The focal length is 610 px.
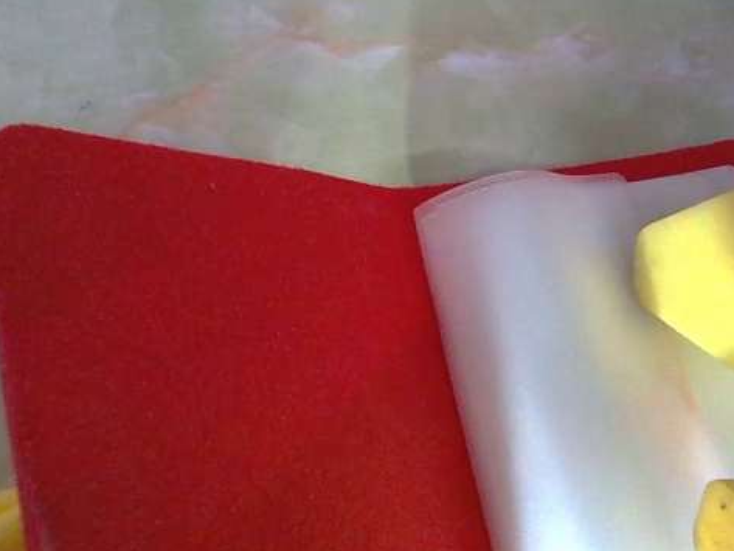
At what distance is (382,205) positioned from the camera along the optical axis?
115mm

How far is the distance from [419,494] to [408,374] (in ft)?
0.068

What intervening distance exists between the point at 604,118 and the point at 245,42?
7.9 centimetres

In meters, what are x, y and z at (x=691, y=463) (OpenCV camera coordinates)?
(0.061, 0.035, 0.111)

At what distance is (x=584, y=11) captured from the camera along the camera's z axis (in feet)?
0.459

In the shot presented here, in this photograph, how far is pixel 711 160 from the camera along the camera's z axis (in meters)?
0.134

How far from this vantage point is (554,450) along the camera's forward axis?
0.349ft

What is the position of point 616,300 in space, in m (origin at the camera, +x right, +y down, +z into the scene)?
(0.047, 0.005, 0.112)

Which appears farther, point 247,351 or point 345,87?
point 345,87

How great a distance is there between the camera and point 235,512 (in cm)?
9.3

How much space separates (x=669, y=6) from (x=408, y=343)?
10.9 centimetres

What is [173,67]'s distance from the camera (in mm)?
115

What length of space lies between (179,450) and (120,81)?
0.218 feet

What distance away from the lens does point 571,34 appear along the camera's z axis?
0.138 metres

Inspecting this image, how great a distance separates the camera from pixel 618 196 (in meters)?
0.120

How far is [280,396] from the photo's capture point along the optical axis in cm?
10.0

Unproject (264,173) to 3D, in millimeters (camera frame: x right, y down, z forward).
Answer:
(-18, -18, 110)

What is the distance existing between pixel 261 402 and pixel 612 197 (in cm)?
7.8

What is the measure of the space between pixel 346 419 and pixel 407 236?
3.6 centimetres
